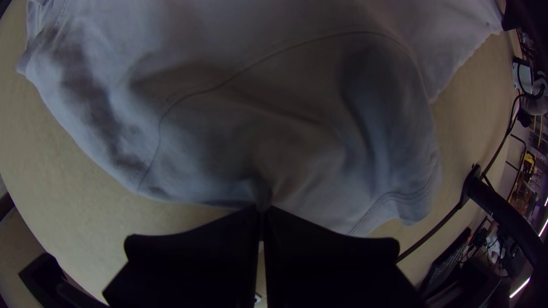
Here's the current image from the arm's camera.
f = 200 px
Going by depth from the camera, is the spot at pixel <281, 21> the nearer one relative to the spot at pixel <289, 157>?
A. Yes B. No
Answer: A. Yes
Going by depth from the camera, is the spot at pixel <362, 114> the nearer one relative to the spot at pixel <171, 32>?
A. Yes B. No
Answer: B. No
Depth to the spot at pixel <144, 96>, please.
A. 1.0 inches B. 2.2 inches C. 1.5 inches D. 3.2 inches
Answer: D. 3.2 inches
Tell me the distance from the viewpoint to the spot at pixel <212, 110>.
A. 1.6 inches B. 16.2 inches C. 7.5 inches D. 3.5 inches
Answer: D. 3.5 inches
